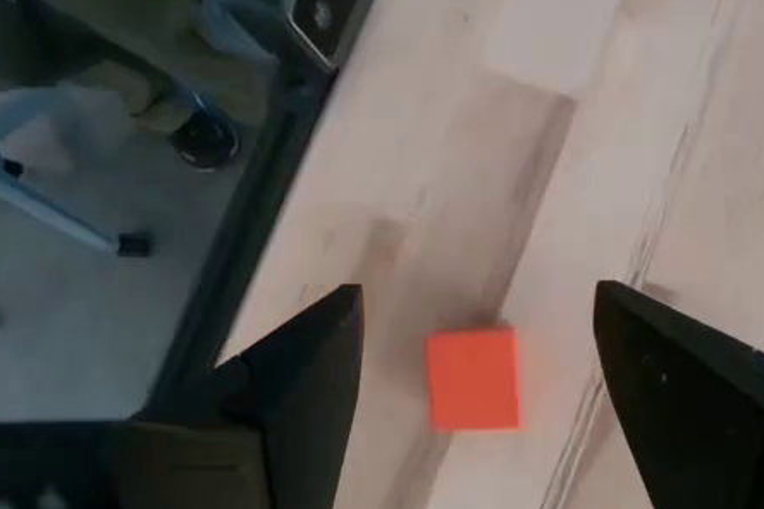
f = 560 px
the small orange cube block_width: 1 inch
